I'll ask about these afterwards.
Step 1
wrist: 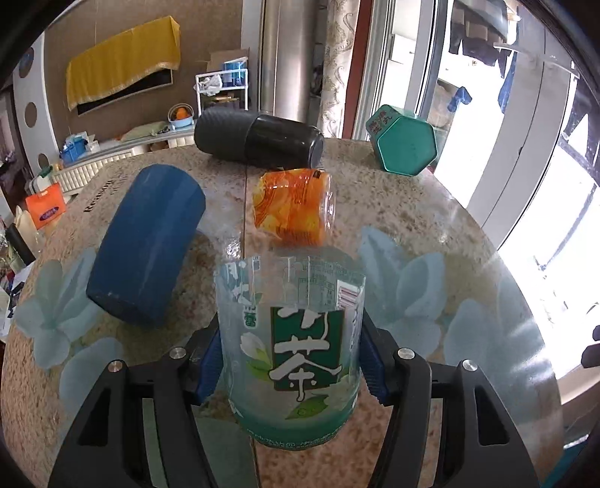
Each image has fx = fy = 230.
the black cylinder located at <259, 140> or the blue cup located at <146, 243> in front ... The blue cup
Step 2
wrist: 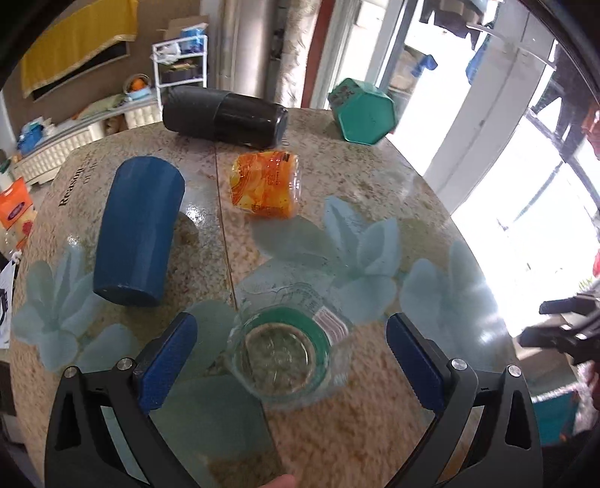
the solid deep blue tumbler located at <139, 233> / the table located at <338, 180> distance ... 24 cm
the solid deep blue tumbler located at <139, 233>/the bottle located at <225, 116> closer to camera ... The solid deep blue tumbler
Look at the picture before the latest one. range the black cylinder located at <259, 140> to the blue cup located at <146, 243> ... 19 cm
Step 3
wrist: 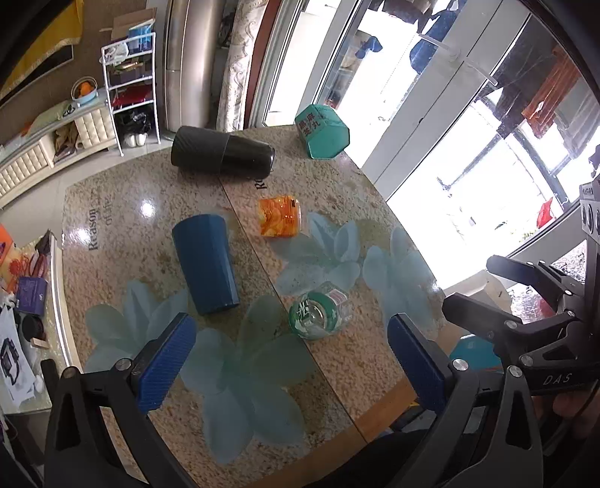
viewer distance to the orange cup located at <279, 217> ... 32 cm
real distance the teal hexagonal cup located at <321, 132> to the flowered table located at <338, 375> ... 44 cm
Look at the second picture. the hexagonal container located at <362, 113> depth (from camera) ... 31 cm
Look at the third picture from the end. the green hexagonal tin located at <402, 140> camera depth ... 29 cm
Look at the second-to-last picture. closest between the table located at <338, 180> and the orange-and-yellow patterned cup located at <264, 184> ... The orange-and-yellow patterned cup
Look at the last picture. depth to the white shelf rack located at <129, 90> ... 101 cm
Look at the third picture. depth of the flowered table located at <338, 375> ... 30 cm
